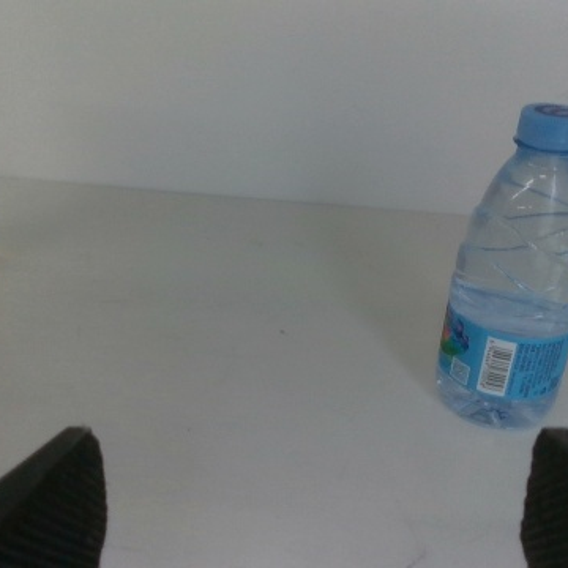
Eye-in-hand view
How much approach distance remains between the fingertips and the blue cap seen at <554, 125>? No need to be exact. approximately 22 centimeters
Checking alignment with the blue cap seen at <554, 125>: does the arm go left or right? right
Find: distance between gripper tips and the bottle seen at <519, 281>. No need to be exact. approximately 26 centimeters
